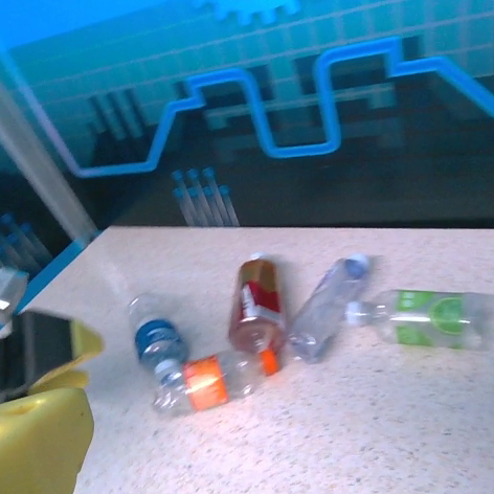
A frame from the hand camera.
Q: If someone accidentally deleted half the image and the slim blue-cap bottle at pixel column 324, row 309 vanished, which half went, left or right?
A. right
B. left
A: A
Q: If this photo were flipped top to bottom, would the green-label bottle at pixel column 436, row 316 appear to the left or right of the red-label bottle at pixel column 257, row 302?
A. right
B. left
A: A
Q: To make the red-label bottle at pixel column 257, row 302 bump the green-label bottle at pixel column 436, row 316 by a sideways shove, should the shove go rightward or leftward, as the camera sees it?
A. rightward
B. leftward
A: A
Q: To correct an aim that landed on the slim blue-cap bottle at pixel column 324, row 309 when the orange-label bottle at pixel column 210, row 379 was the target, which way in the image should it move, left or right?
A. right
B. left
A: B
